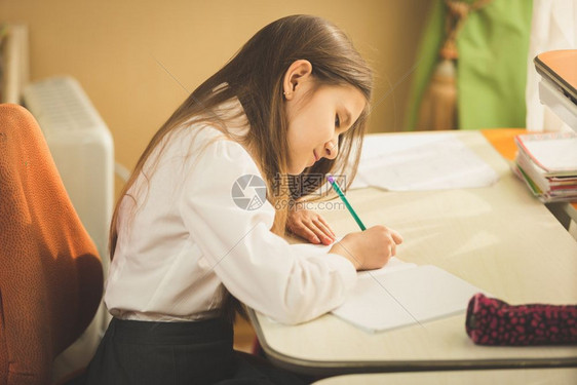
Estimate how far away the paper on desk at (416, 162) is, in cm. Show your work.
Endpoints: (356, 174), (497, 174)
Actual size ≈ 24.6 cm
Size in the image = 497 - 356 = 141 px
Focal length ≈ 1280 px
Distance = focal length × actual size / size in the image = 1280 × 24.6 / 141 = 223.3 cm
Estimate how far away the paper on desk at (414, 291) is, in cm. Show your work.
Endpoints: (332, 313), (469, 283)
Actual size ≈ 19.1 cm
Size in the image = √((469 - 332)² + (313 - 283)²) = 140 px
Distance = focal length × actual size / size in the image = 1280 × 19.1 / 140 = 174.6 cm
